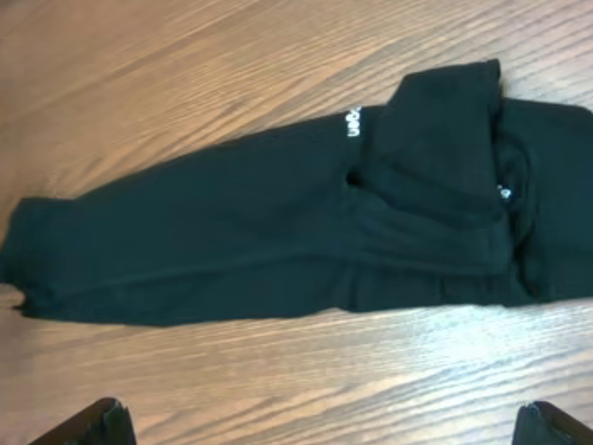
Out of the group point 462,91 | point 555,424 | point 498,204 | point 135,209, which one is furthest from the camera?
point 135,209

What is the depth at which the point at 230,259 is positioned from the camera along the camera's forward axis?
0.509 m

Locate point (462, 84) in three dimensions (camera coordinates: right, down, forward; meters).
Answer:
(0.126, -0.104, 0.408)

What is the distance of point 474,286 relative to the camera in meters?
0.407

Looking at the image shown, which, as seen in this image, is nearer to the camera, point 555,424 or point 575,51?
point 555,424

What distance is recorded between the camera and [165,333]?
55.1 cm

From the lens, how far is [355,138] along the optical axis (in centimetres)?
45.7

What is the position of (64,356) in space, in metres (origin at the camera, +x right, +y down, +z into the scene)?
(-0.254, 0.148, 0.607)

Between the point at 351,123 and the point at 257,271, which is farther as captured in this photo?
the point at 257,271

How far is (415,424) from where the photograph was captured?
1.422 ft

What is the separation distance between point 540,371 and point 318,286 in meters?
0.189

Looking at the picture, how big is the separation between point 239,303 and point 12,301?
0.316 meters

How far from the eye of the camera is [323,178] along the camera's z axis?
463 mm

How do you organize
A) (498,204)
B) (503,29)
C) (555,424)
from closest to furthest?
(555,424)
(498,204)
(503,29)

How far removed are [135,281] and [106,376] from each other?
112mm

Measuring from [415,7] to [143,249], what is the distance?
34.6 cm

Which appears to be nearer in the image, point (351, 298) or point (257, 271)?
point (351, 298)

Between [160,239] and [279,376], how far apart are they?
18.2 cm

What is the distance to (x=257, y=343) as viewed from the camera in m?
0.504

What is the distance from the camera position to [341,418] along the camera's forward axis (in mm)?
461

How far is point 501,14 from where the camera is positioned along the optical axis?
44.0cm

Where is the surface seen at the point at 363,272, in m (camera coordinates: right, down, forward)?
(0.056, 0.042, 0.447)

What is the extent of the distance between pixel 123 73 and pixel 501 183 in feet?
1.412
